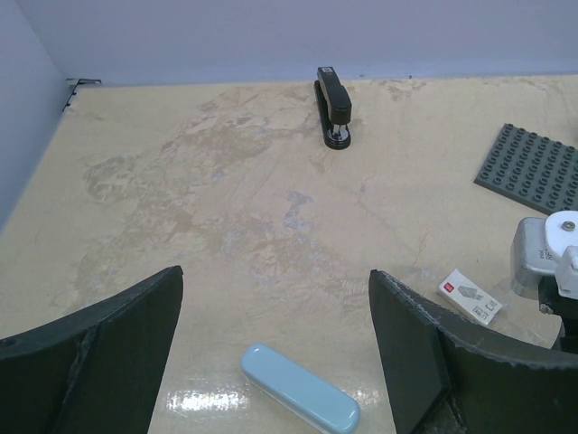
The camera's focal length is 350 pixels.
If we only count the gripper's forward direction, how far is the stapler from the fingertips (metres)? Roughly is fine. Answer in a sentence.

Counting only the direction the gripper points, the stapler is ahead of the jaw tips by 0.33 m.

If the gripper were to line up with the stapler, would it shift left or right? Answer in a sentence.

The side of the gripper that the stapler is on is the right.

